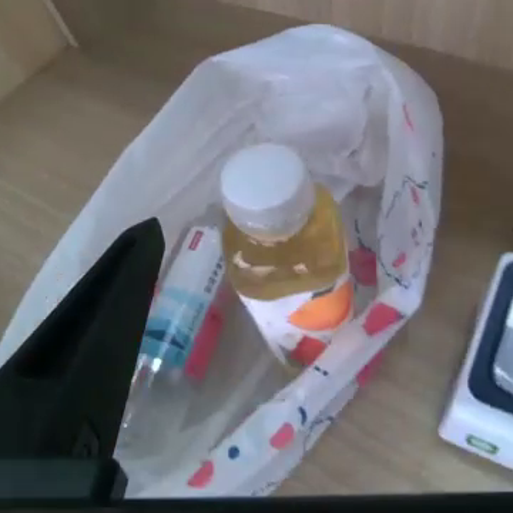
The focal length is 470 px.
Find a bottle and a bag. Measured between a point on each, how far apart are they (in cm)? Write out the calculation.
Bottle: at (284, 235), depth ≈ 21.0 cm
Bag: at (309, 90), depth ≈ 37.0 cm
Offset across the image ≈ 12.1 cm
Depth offset = 37.0 - 21.0 = 16.0 cm
Distance = sqrt(offset across the image^2 + depth offset^2) = sqrt(12.1^2 + 16.0^2) = 20.1 cm
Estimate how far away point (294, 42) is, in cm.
34.8
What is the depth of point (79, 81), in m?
0.600
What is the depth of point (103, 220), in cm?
28.5
